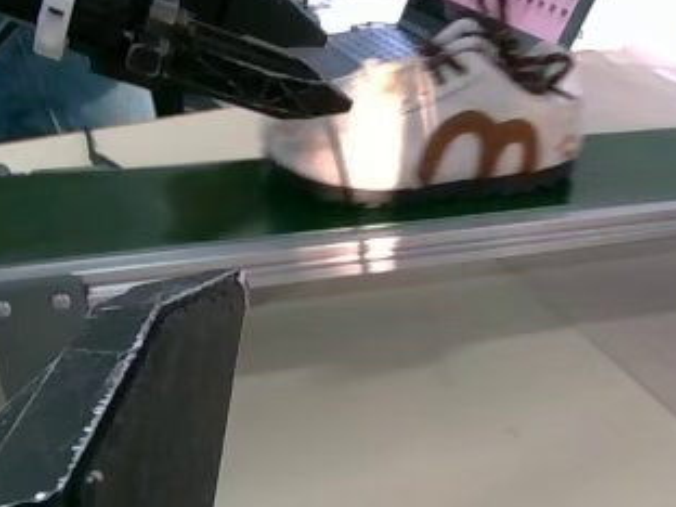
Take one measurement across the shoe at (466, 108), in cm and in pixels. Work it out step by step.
True size ≈ 14.2 cm
Edges: (269, 125), (580, 99)
Size in the image = √((580 - 269)² + (125 - 99)²) = 312 px
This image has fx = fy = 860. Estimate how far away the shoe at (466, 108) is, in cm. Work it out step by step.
Distance = focal length × true size / size in the image = 860 × 14.2 / 312 = 39.1 cm
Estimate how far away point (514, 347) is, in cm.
43.6
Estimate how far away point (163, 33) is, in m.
0.327
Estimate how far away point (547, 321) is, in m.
0.456
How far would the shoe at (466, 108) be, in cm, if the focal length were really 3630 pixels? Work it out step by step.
Distance = focal length × true size / size in the image = 3630 × 14.2 / 312 = 165.2 cm
